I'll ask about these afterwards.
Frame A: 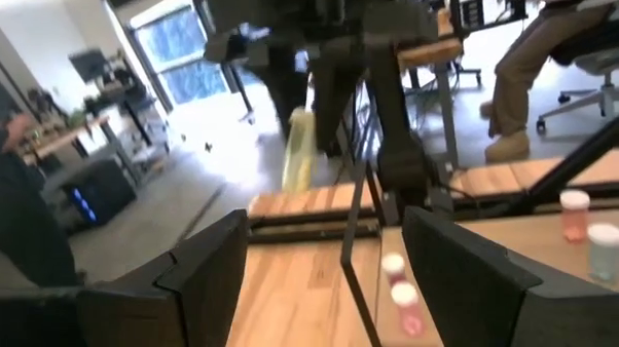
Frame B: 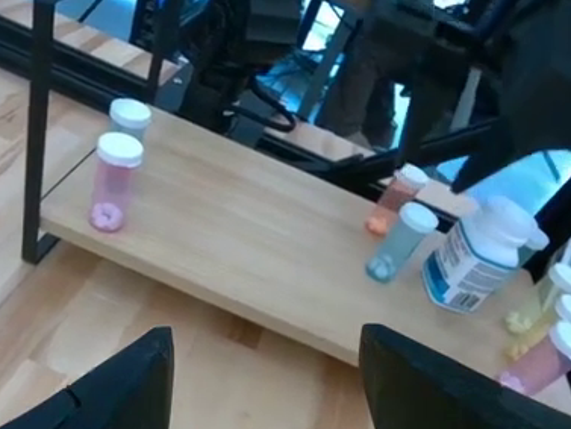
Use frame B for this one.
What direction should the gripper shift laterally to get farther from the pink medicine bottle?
Right
